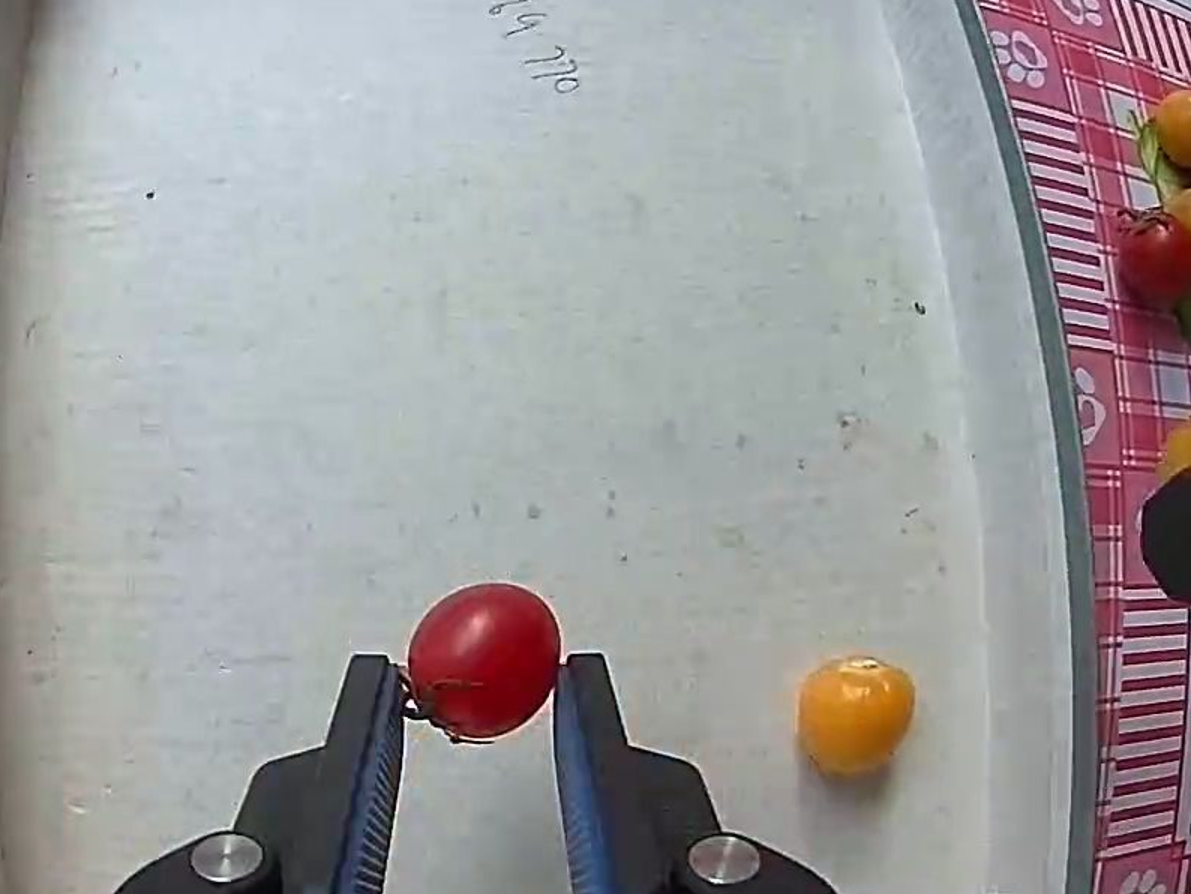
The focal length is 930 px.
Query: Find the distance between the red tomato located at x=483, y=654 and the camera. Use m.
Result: 0.11 metres from the camera.
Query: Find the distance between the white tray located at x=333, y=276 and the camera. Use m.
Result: 0.17 metres from the camera.
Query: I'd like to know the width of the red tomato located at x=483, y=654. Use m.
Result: It measures about 0.02 metres.
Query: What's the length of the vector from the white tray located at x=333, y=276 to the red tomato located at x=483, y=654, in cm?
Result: Approximately 9 centimetres.
